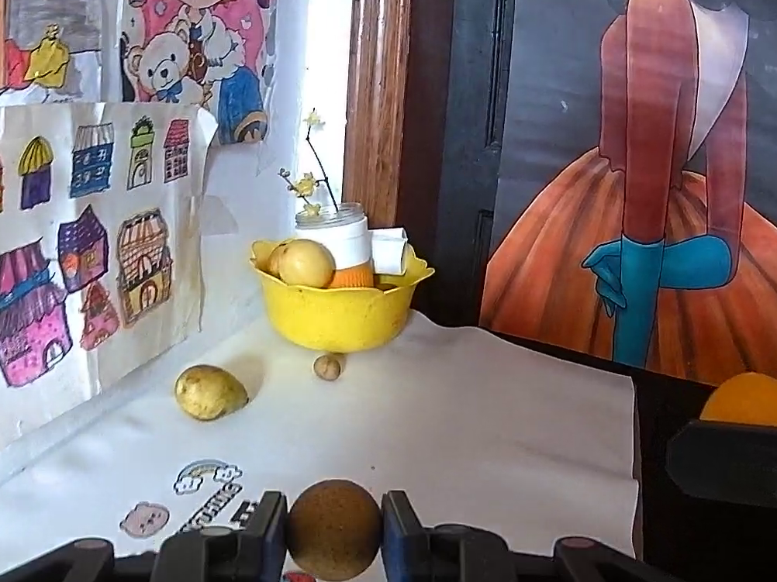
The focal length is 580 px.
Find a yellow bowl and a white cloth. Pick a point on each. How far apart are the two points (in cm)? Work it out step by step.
Yellow bowl: at (342, 321), depth ~ 63.0 cm
White cloth: at (502, 437), depth ~ 54.1 cm
Offset across the image ~ 19.4 cm
Depth offset = 63.0 - 54.1 = 8.9 cm
Total distance = sqrt(offset across the image**2 + depth offset**2) = sqrt(19.4**2 + 8.9**2) = 21.3 cm
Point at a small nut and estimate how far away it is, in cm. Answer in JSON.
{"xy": [329, 366], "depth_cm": 61.8}
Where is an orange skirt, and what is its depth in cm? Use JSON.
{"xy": [751, 325], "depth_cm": 77.6}
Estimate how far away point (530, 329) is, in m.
0.958
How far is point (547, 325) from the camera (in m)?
0.940
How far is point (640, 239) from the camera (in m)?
0.810
